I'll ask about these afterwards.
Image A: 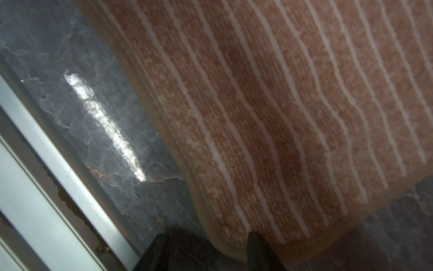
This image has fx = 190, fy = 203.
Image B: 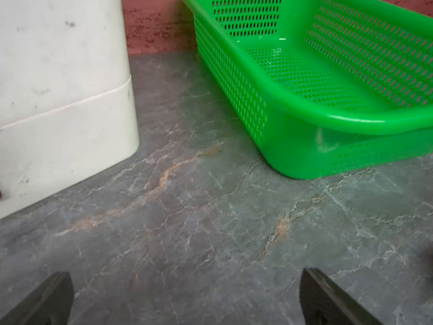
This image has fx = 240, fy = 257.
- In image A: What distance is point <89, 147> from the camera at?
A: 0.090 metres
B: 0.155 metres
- A
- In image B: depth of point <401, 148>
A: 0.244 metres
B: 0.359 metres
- A
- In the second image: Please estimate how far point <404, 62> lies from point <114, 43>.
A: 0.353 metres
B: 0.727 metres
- A
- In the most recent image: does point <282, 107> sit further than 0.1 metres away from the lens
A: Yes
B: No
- A
